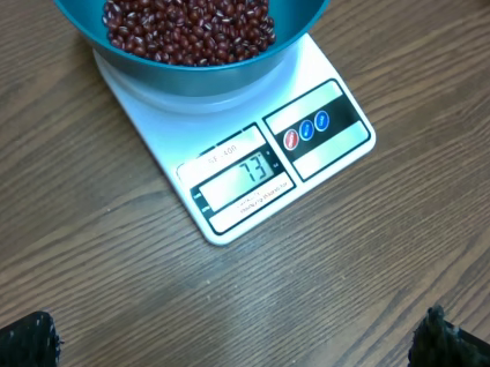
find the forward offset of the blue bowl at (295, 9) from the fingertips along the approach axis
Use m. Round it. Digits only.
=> 0.21
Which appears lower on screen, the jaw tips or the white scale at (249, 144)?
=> the jaw tips
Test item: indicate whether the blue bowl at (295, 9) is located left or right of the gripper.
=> right
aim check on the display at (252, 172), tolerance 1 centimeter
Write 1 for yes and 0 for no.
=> 0
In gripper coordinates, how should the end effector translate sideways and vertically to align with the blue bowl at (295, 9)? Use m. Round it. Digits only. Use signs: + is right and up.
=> (0.04, 0.08)
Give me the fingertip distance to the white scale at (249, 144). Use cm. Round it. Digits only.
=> 19
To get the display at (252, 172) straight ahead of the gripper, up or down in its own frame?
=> down
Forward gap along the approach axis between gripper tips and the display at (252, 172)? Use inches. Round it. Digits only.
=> 7
